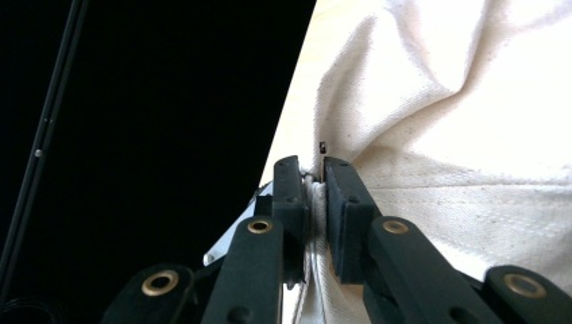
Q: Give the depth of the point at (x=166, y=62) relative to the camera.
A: about 97.0 cm
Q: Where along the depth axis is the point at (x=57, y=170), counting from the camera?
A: about 92.3 cm
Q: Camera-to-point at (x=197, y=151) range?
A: about 108.2 cm
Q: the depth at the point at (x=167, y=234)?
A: about 112.5 cm
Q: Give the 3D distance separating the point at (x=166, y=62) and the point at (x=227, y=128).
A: about 30.2 cm
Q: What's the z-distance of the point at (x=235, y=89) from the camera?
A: about 107.9 cm
